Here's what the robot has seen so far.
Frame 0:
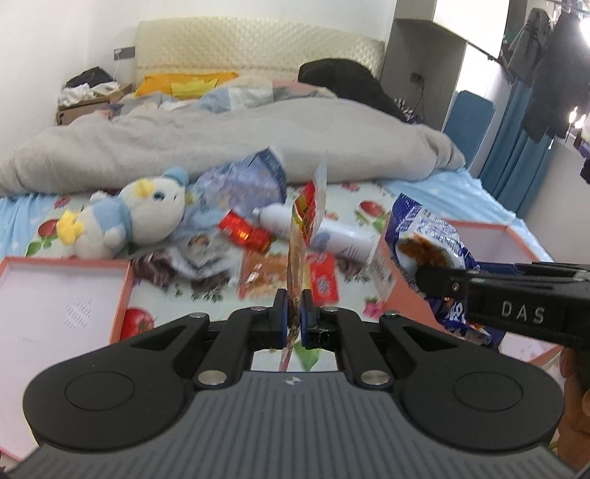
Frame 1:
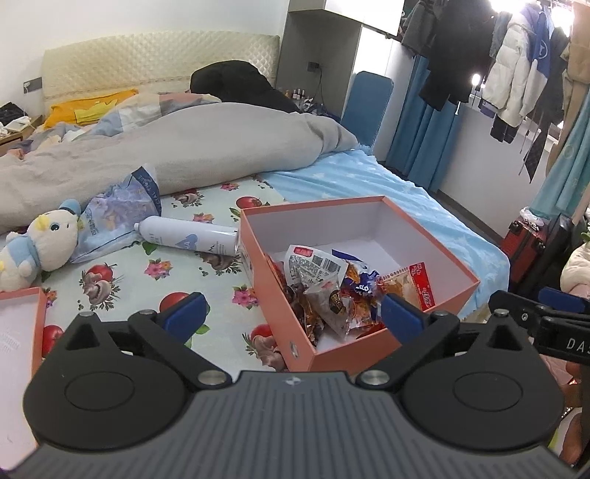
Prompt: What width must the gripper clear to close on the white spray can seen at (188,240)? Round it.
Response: about 0.06 meters

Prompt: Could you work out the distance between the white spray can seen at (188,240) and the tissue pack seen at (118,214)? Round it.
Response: about 0.18 meters

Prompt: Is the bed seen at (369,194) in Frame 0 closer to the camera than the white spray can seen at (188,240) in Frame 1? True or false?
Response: false

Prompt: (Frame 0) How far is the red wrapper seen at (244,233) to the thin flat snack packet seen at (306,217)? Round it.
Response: about 0.37 meters

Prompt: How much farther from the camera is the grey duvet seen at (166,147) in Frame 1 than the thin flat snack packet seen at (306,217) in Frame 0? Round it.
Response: 0.60 meters

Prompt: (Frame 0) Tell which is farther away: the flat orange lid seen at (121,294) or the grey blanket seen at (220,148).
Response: the grey blanket

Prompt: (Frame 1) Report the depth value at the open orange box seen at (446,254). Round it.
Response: about 0.46 meters

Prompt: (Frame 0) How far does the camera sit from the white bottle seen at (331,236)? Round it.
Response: about 0.49 meters

